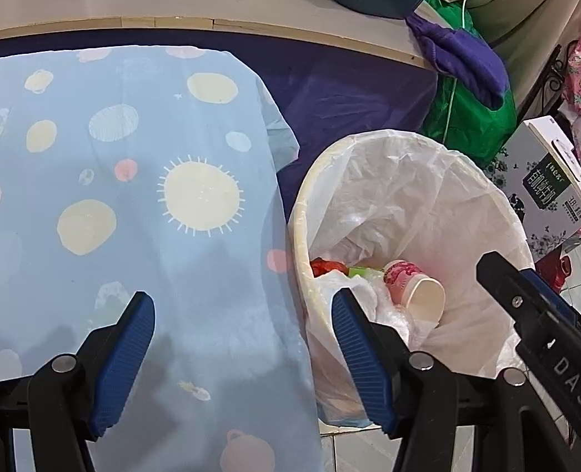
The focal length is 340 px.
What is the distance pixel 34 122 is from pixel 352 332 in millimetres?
316

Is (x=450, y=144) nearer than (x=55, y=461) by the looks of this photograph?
No

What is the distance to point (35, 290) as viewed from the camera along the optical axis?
18.1 centimetres

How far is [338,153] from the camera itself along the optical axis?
0.919 feet

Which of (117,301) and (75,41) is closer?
(117,301)

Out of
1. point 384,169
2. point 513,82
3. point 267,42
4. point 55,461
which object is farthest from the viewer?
point 513,82

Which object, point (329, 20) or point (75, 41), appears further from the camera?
point (329, 20)

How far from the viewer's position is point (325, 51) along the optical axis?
50.0 cm

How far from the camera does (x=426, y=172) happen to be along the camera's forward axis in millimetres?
332

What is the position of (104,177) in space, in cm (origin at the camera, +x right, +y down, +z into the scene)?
(-14.4, -4.4, 23.5)

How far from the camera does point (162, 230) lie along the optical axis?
0.231 m

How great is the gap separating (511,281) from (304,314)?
0.140 m

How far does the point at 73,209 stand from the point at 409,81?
0.598 meters

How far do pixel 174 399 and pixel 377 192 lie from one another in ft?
0.945

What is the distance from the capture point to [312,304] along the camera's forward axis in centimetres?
21.0

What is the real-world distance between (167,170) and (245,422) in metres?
0.194

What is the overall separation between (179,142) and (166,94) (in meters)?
0.069

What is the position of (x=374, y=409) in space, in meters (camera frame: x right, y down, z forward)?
(0.023, 0.045, 0.079)

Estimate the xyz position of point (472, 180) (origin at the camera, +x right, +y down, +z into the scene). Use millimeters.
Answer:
(194, -53, 322)

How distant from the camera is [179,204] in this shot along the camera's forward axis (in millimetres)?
245

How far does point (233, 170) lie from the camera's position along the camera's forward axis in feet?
0.910

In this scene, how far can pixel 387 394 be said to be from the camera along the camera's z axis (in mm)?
74

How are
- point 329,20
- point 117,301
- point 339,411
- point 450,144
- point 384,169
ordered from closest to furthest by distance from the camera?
point 117,301 → point 339,411 → point 384,169 → point 329,20 → point 450,144
